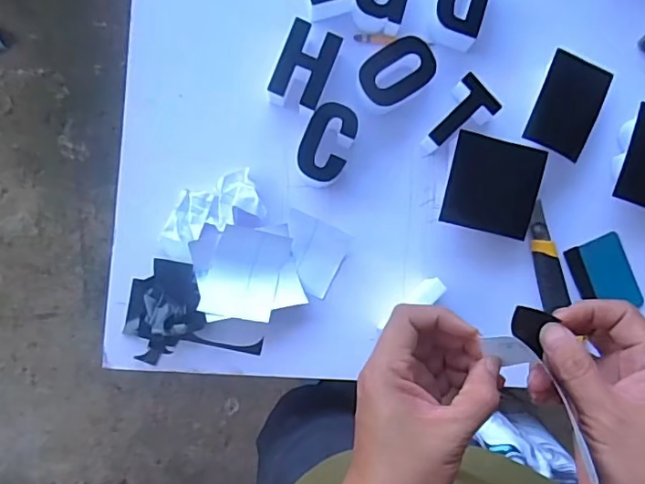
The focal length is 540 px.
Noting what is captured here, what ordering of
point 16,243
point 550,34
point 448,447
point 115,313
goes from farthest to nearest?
1. point 16,243
2. point 550,34
3. point 115,313
4. point 448,447

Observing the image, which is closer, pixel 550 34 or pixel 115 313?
pixel 115 313

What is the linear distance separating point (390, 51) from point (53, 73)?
1.054m

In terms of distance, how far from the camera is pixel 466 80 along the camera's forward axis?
0.594m

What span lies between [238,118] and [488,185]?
0.939ft

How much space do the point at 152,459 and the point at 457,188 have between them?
42.23 inches

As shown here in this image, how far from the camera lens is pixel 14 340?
1.305 metres

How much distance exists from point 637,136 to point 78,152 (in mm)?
1214

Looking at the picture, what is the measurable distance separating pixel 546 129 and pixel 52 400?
48.96 inches

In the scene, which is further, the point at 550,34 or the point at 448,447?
the point at 550,34

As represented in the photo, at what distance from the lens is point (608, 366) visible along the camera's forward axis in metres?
0.331

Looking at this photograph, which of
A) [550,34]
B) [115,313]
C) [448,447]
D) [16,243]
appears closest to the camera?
[448,447]

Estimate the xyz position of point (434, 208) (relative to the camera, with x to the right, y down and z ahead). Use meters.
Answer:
(0.131, -0.038, 0.626)

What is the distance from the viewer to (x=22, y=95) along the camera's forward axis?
4.477ft

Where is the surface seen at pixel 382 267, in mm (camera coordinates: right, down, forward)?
(70, 30, 621)

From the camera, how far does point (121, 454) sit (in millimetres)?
1304

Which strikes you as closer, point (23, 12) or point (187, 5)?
point (187, 5)

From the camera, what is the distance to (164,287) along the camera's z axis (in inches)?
23.23

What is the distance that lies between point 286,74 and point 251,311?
25.1 centimetres

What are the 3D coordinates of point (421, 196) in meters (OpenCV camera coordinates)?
(0.116, -0.052, 0.627)

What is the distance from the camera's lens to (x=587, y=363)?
0.302m

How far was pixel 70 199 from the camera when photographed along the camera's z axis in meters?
1.361

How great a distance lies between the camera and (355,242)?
2.033ft
